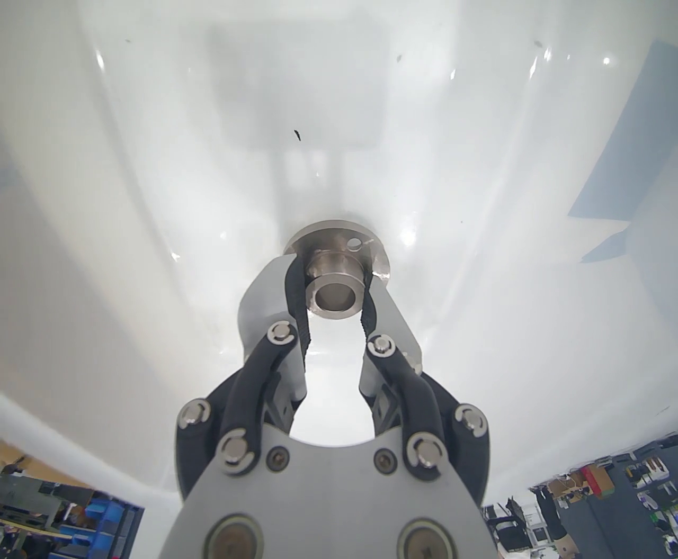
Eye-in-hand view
<question>depth of pixel (159,327)
[centimeters] Round it. Return JSON.</question>
<answer>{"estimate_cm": 18}</answer>
<question>Pixel (96,328) and pixel (234,385): which is further from the camera? Return JSON.</question>
<answer>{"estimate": "pixel (96,328)"}</answer>
<question>Give the depth of pixel (155,203) relative to the camera. [centimeters] Round it. Return JSON.</question>
<answer>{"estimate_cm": 12}</answer>
<question>What distance separates pixel (117,101) from pixel (96,328)? [centimeters] Round it. Return JSON.</question>
<answer>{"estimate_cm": 13}</answer>
<question>Report the depth value at pixel (117,101). [centimeters] Round it. Return JSON.</question>
<answer>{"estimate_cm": 9}</answer>
<question>Tell me whether pixel (154,346) is closer to the camera than pixel (184,17). Return JSON.</question>
<answer>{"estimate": false}</answer>
<question>how far pixel (154,346) from pixel (155,203)
[centimeters] Round it. Return JSON.</question>
<answer>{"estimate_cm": 12}</answer>
